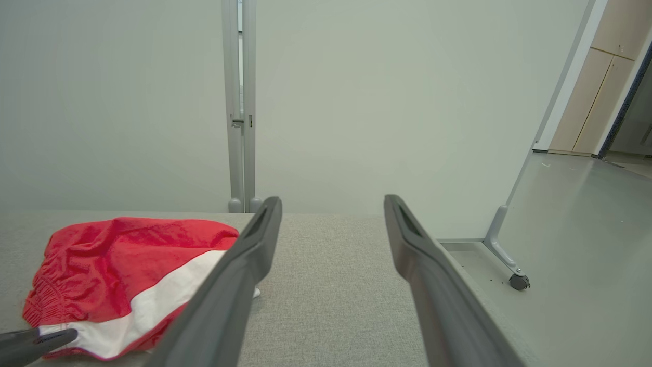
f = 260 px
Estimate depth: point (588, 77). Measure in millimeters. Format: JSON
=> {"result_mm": 2611}
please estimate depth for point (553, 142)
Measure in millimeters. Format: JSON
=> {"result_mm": 2870}
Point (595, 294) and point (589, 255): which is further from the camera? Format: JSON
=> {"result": "point (589, 255)"}
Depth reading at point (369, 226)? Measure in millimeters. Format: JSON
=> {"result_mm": 486}
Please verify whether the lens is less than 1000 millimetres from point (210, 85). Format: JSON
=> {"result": true}
